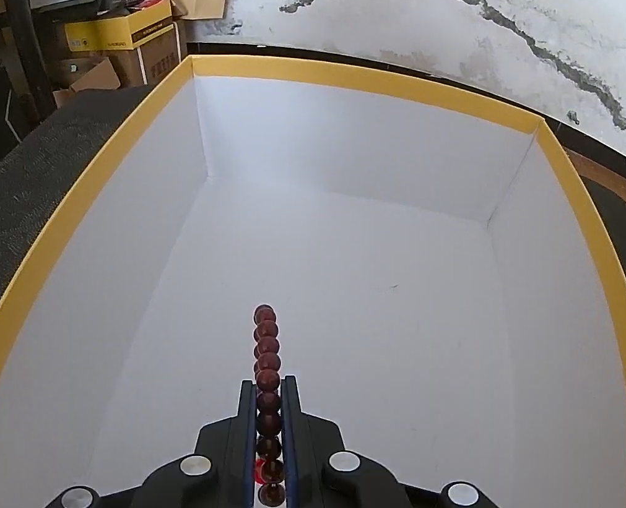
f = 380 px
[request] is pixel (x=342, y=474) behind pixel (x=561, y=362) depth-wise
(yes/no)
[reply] no
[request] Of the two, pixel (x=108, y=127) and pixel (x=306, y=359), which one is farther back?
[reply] pixel (x=108, y=127)
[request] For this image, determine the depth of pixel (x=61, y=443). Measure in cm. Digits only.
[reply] 12.3
